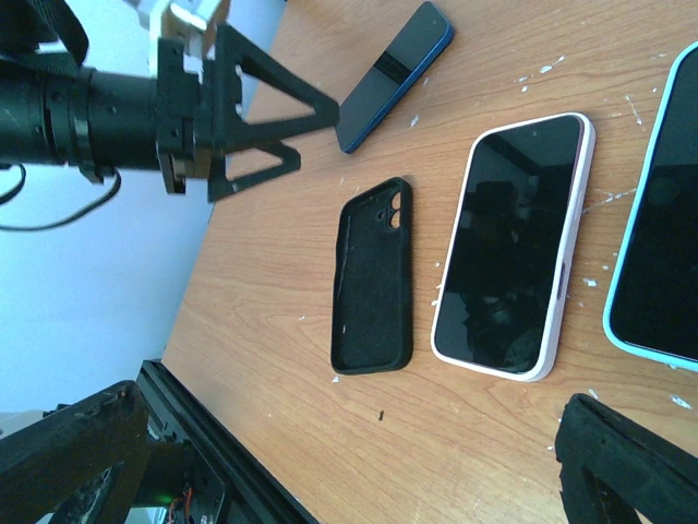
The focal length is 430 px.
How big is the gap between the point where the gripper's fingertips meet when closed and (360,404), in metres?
0.23

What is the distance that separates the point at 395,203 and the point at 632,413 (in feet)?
0.71

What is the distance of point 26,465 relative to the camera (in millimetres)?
62

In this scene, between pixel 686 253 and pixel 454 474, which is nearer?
pixel 686 253

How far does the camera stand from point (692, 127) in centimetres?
18.9

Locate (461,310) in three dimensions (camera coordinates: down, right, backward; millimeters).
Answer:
(30, 67, -253)

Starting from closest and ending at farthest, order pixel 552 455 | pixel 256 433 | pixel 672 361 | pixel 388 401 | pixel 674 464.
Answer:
1. pixel 674 464
2. pixel 672 361
3. pixel 552 455
4. pixel 388 401
5. pixel 256 433

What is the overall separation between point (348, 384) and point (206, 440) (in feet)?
0.73

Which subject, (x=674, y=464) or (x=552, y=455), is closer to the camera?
(x=674, y=464)

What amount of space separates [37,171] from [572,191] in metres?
0.69

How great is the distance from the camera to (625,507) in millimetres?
79

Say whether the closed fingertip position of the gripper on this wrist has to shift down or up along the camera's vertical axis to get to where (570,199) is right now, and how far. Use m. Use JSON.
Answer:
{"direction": "up", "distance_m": 0.064}

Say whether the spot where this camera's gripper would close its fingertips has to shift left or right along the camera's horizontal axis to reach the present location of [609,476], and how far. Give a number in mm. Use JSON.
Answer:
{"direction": "right", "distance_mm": 46}

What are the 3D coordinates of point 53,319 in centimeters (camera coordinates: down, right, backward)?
(8.9, -44.4, -63.7)

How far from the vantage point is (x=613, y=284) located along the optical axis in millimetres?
195

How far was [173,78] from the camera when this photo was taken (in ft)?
0.73

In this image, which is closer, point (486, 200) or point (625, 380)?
point (625, 380)

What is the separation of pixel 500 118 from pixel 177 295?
0.62 meters

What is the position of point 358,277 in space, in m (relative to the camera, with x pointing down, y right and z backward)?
(0.014, 0.008, -0.346)

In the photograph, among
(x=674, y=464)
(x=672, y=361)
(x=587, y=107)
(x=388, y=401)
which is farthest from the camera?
(x=388, y=401)

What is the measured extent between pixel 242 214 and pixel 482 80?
37.3 cm

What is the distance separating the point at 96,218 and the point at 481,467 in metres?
0.66

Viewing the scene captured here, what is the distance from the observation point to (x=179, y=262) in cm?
73.9

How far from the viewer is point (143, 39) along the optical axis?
2.231 ft

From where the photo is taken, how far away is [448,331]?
0.26 metres

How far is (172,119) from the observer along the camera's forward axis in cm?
22.1

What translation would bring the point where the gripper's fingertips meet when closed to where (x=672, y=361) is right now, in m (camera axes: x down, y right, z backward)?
(0.009, 0.129, -0.075)
